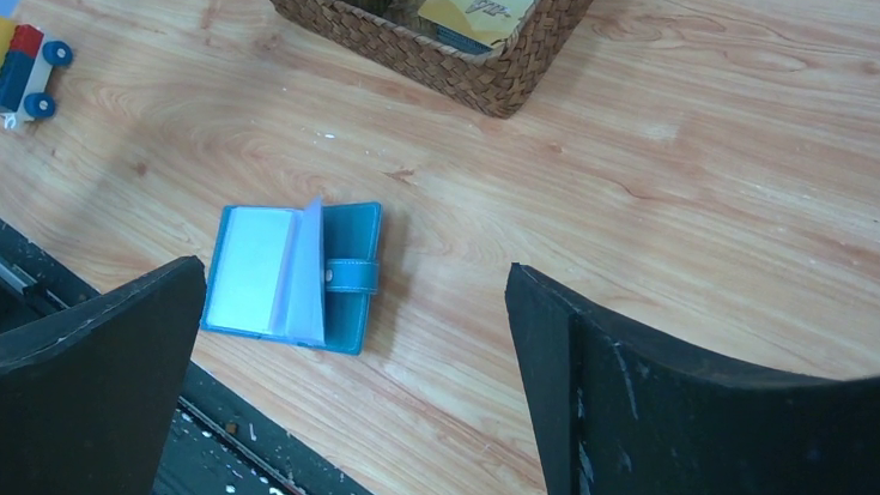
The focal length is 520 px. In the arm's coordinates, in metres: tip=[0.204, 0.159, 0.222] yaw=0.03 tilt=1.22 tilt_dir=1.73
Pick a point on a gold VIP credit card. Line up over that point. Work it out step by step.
Gold VIP credit card: pixel (478, 2)
Spot straight below the gripper: (474, 333)
Offset right in the image ≈ 0.023 m
Offset up in the image ≈ 0.234 m
Image right, in the arm's axes = (cos(yaw), sin(yaw)) = (cos(0.03), sin(0.03)) = (1.000, 0.030)
Image up, in the arm's axes = (-sin(yaw), cos(yaw)) = (-0.030, 1.000)
Move = offset right × image right + offset up × image up = 0.023 × (1.000, 0.030) + 0.234 × (-0.030, 1.000) = (0.016, 0.235) m
Target = tip + move = (0.204, 0.159) + (0.016, 0.235) = (0.220, 0.394) m
Length of the move = √(0.016² + 0.235²) = 0.236 m
Lined up before moving (within 0.02 m)? 0.236 ≥ 0.02, so no
